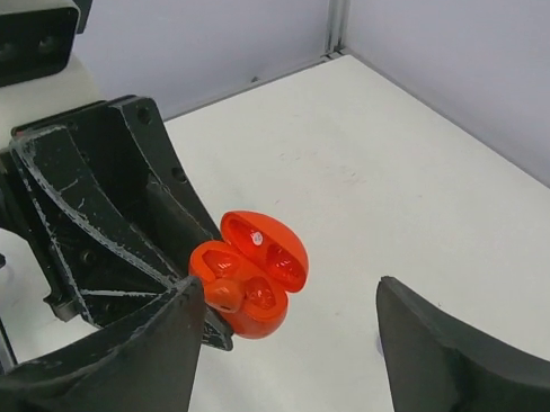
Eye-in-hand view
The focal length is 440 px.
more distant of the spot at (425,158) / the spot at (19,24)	the spot at (425,158)
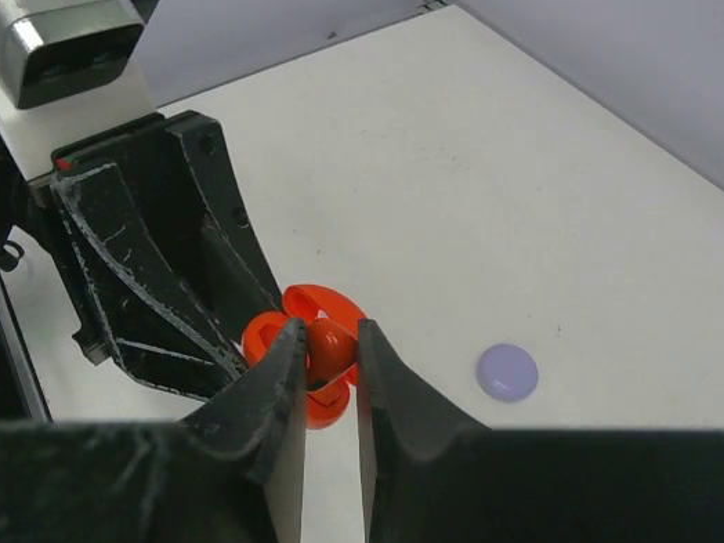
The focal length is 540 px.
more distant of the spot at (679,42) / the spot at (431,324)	the spot at (679,42)
